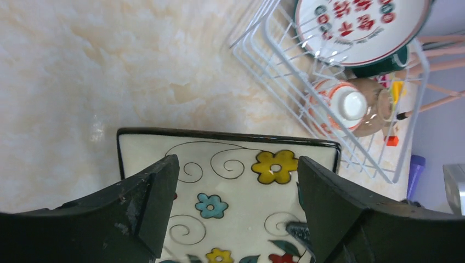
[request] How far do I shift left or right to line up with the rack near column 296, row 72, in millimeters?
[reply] right by 76
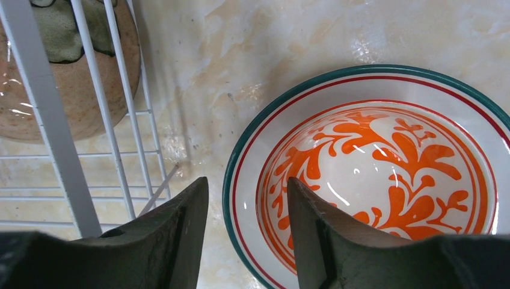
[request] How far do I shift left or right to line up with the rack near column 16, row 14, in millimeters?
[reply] left by 73
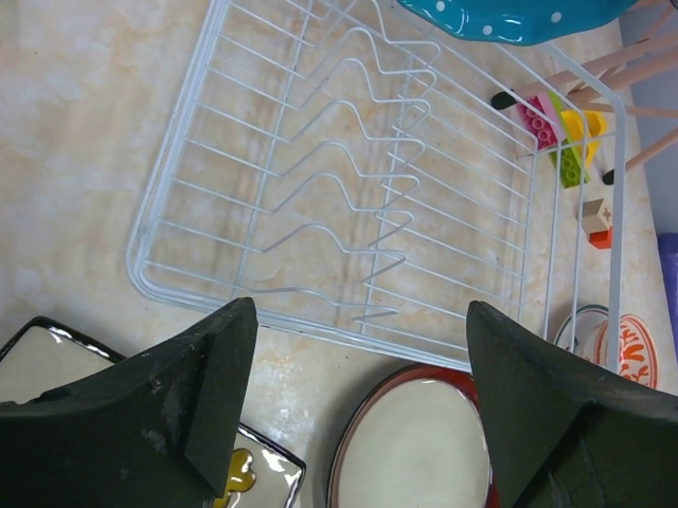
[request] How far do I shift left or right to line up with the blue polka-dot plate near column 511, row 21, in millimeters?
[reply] right by 104
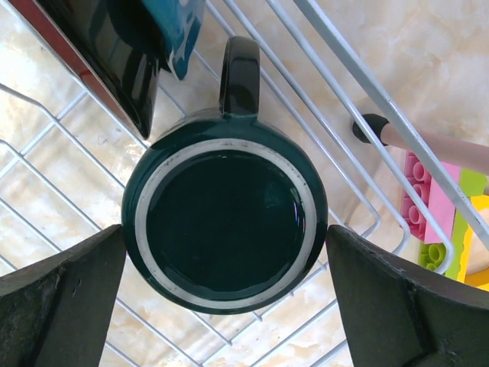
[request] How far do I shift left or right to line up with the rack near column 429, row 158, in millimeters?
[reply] right by 78
